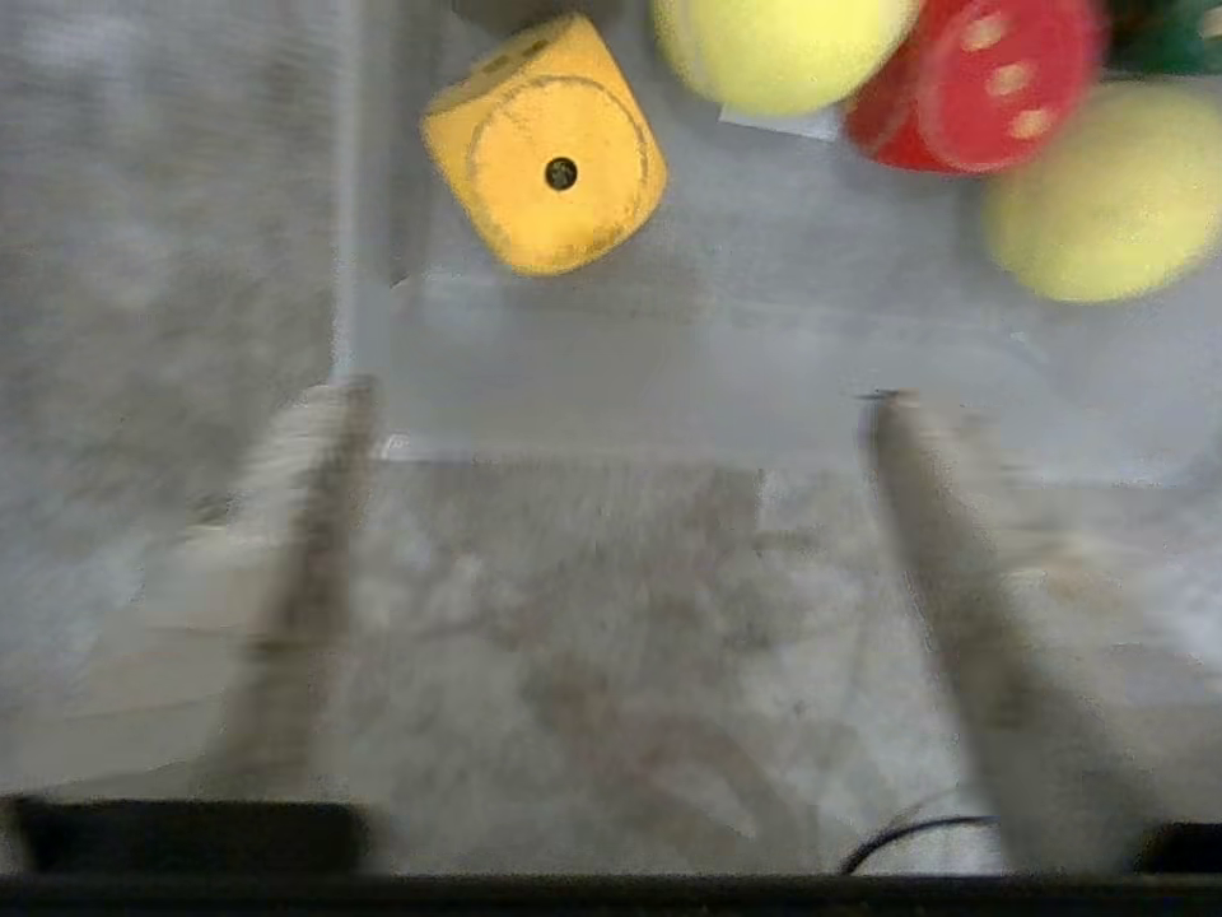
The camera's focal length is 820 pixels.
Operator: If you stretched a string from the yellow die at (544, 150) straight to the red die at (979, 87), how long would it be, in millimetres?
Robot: 117 mm
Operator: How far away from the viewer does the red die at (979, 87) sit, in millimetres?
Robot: 215 mm
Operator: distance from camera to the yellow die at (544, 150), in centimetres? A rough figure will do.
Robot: 21 cm
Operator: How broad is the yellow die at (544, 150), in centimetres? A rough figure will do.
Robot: 5 cm
